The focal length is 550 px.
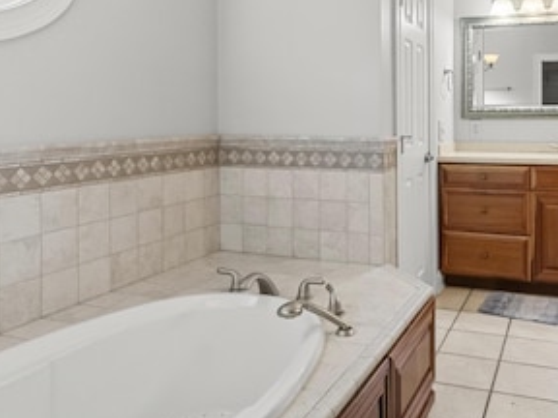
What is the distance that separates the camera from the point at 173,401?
1894 mm

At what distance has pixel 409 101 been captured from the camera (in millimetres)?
2954

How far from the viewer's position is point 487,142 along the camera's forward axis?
394cm

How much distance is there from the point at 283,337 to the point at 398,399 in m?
0.42

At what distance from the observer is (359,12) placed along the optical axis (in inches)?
97.8

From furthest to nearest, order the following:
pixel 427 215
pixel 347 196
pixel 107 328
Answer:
pixel 427 215
pixel 347 196
pixel 107 328

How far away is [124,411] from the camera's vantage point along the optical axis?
181 cm

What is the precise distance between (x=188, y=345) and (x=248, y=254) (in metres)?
0.99

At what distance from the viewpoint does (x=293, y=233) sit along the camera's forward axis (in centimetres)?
280

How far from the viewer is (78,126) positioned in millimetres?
2200

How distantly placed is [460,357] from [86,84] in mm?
2022

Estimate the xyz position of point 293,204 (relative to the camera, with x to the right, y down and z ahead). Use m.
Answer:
(0.09, -0.03, 2.78)

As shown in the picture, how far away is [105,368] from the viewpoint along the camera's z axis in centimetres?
180

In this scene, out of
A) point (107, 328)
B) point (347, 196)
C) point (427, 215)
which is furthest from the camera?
point (427, 215)

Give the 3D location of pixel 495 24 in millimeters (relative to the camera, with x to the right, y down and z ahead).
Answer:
(1624, -1392, 3767)

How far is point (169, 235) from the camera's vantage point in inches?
105

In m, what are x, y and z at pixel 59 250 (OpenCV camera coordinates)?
(-0.75, 0.13, 2.17)

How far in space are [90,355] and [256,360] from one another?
480 mm

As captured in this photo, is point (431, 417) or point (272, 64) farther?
point (272, 64)

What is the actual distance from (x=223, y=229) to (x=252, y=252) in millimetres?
207

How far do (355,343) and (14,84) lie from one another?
1.39 metres

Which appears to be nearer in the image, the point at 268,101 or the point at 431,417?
the point at 431,417

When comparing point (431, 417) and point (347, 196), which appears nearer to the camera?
point (431, 417)
